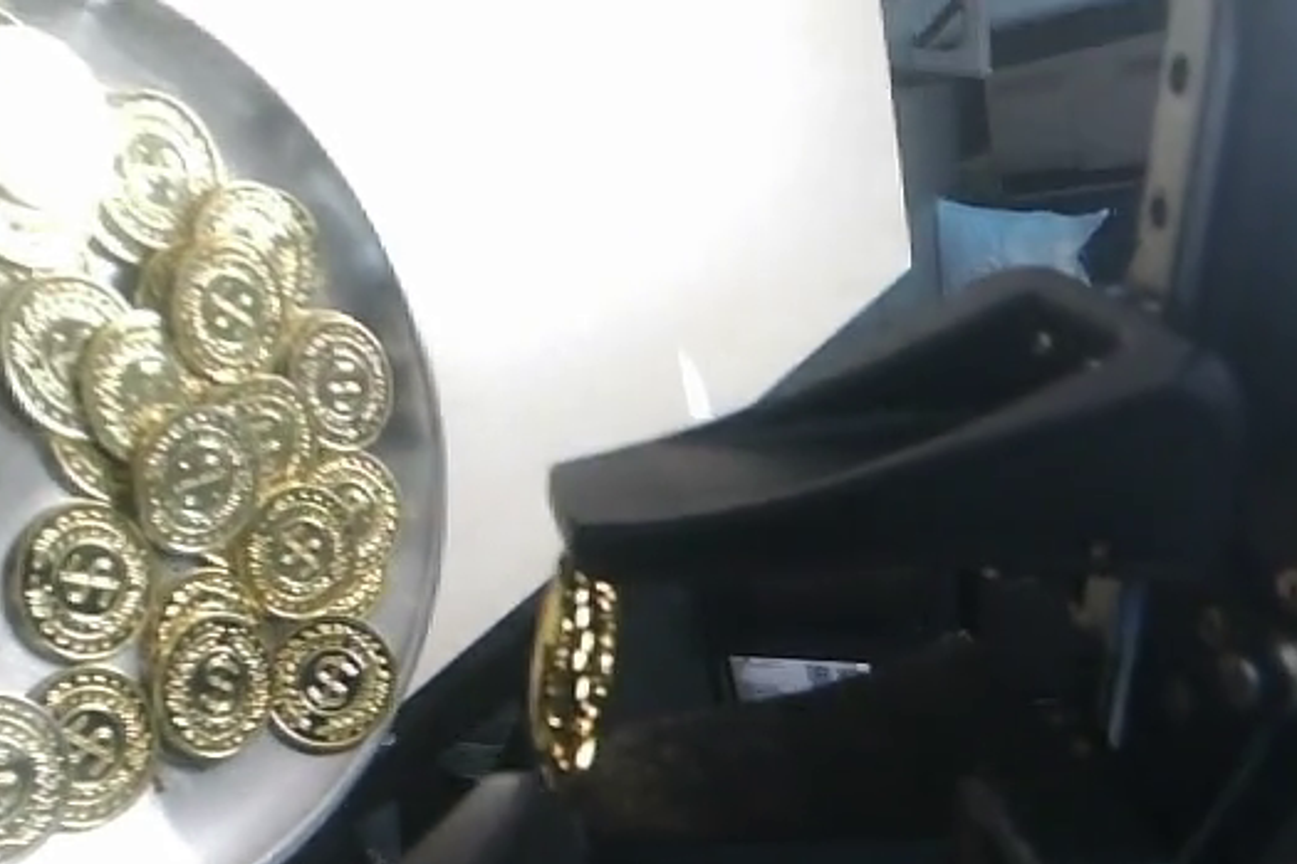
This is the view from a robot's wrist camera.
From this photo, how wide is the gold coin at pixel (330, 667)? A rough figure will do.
32mm.

